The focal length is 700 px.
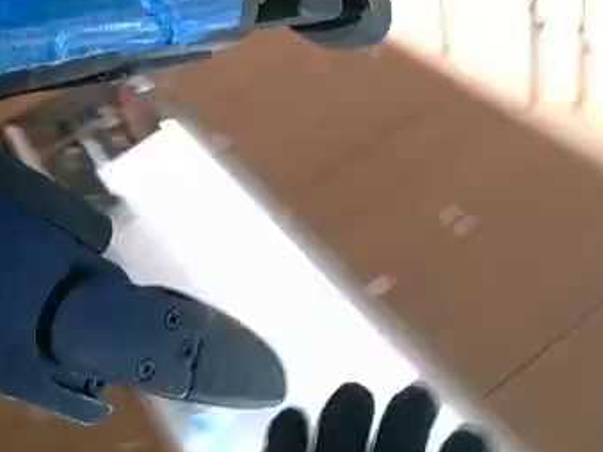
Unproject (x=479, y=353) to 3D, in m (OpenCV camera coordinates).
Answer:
(0.468, 0.333, 1.923)

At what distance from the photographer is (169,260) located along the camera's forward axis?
9.383ft

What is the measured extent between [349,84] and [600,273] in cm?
124.3

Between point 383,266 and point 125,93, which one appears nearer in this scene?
point 383,266

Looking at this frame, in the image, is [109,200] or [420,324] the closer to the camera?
[420,324]

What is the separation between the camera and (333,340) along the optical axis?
2.203 meters

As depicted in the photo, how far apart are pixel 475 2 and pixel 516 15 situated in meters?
0.220

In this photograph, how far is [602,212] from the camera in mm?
2065

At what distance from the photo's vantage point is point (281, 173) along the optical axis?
260.1cm

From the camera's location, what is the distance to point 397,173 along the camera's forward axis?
2.405 metres

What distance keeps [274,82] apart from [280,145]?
1.309 ft

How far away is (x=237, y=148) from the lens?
109.53 inches

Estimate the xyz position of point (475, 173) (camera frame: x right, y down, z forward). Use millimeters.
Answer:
(561, -174, 2297)

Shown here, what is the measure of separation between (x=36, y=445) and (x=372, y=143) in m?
1.482

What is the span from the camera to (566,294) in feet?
6.359

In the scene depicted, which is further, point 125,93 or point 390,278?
point 125,93

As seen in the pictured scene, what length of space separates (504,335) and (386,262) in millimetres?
425

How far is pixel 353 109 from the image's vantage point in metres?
2.687

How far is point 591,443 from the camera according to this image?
1.697 meters

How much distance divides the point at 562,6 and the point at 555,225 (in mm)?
1183

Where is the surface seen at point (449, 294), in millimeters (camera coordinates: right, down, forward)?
(420, 192, 2060)
